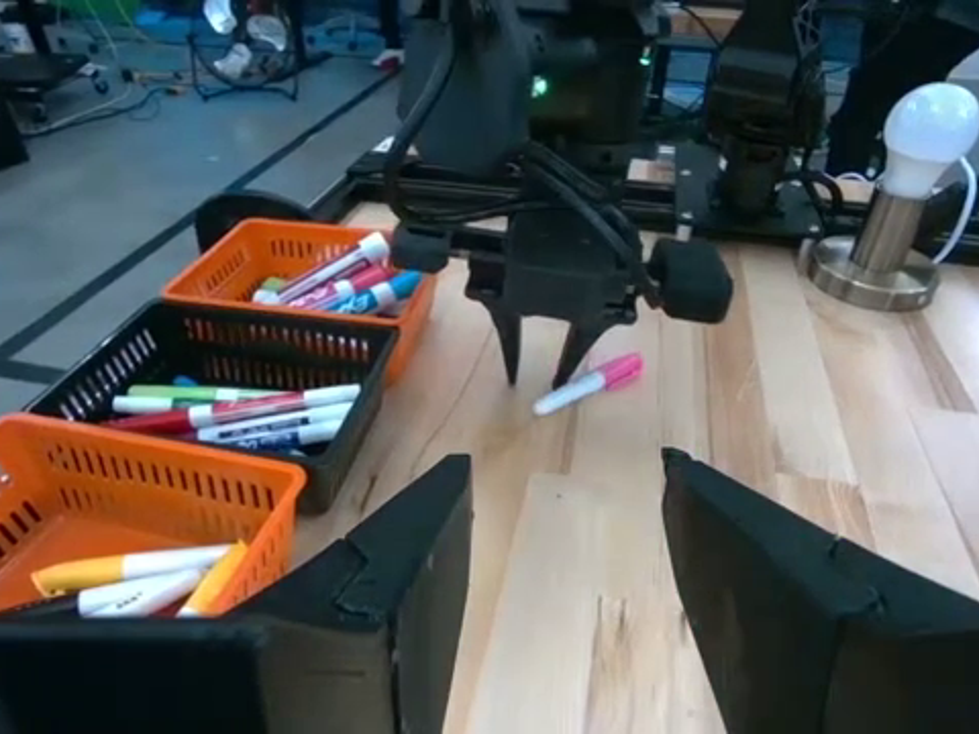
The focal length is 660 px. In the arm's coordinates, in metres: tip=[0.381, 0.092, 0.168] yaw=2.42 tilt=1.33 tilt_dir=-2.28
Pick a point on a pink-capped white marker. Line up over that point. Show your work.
Pink-capped white marker: pixel (614, 374)
Going straight down, the gripper lands: below the picture
Gap right in the picture: about 0.047 m
Gap up in the picture: about 0.266 m
Picture right, in the arm's axes = (cos(yaw), sin(yaw)) = (cos(2.42), sin(2.42)) = (-0.751, 0.661)
Picture up, in the arm's axes = (-sin(yaw), cos(yaw)) = (-0.661, -0.751)
Move = gap right * picture right + gap up * picture up = 0.047 * (-0.751, 0.661) + 0.266 * (-0.661, -0.751) = (-0.211, -0.169) m
Goal = tip + move = (0.381, 0.092) + (-0.211, -0.169) = (0.170, -0.077) m
Length of the move = sqrt((-0.211)^2 + (-0.169)^2) = 0.270 m
Already lined up (within 0.02 m)? 0.270 >= 0.02, so no
